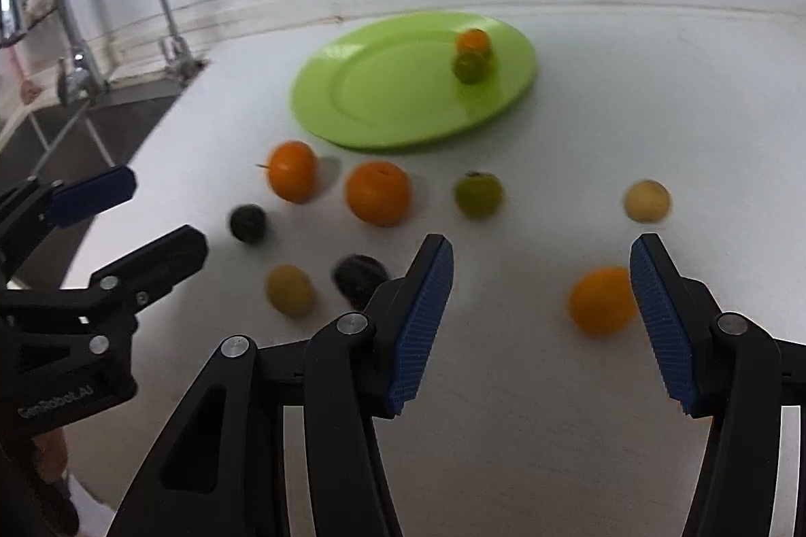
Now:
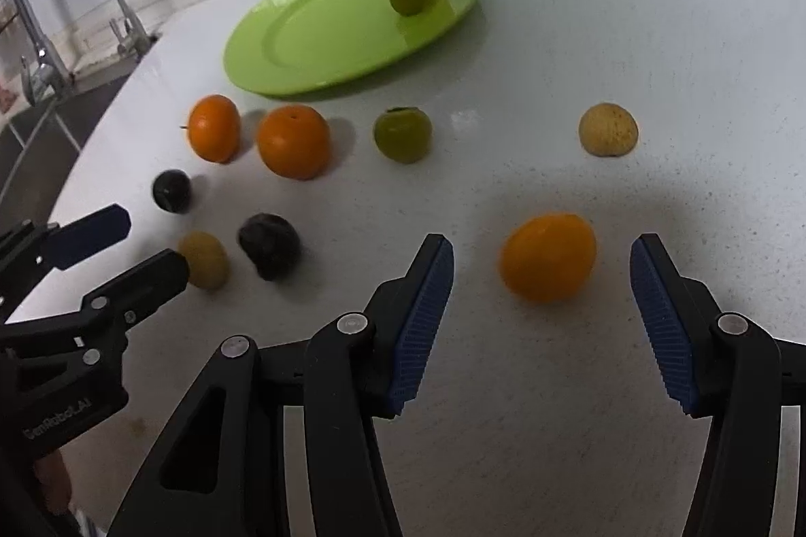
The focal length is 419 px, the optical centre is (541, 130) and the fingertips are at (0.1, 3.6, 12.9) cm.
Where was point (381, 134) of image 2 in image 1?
[461, 194]
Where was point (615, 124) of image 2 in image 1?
[655, 197]
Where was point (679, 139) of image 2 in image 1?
[704, 208]
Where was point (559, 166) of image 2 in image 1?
[606, 230]
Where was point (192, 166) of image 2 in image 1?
[268, 202]
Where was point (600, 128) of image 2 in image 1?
[642, 200]
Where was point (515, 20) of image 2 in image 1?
[564, 96]
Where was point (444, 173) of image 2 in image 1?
[511, 231]
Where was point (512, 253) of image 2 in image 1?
[565, 299]
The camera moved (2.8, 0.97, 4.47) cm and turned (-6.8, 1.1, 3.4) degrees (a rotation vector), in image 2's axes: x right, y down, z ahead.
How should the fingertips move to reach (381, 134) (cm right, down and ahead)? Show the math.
Match in image 1: (461, 194)
Lens distortion: too large to triangulate
Depth ≈ 19.0 cm
Right of the camera ≈ -7.6 cm
Down from the camera ≈ 0.2 cm
From the fingertips = (right, down, depth) - fingertips = (-7.6, 0.2, 19.0) - (0.1, 3.6, 12.9) = (-7.7, -3.4, 6.1) cm
Between the fingers? no
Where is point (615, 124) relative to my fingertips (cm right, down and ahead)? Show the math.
Match in image 1: (655, 197)
Lens distortion: too large to triangulate
Depth ≈ 18.8 cm
Right of the camera = (x - centre x) * depth / focal length = (615 - 541) * 18.8 / 419 = 3.3 cm
Down from the camera = (y - centre y) * depth / focal length = (124 - 130) * 18.8 / 419 = -0.3 cm
From the fingertips = (right, down, depth) - fingertips = (3.3, -0.3, 18.8) - (0.1, 3.6, 12.9) = (3.2, -3.9, 5.9) cm
Between the fingers? no
